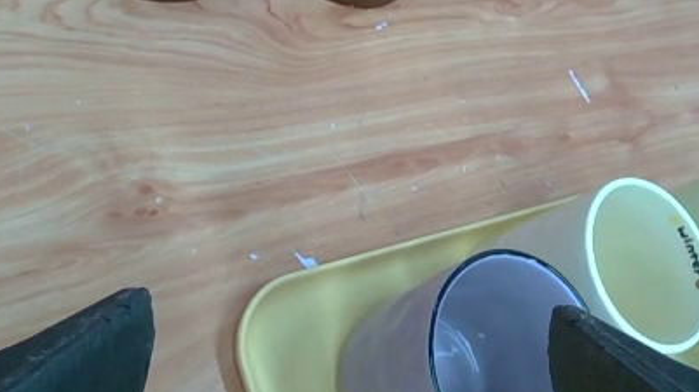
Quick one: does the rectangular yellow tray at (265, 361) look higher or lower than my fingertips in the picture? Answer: The rectangular yellow tray at (265, 361) is lower in the picture.
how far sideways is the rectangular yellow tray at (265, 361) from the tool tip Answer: 39 millimeters left or so.
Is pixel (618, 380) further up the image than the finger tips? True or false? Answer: False.
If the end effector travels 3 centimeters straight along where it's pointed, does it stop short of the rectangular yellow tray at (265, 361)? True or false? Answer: True.
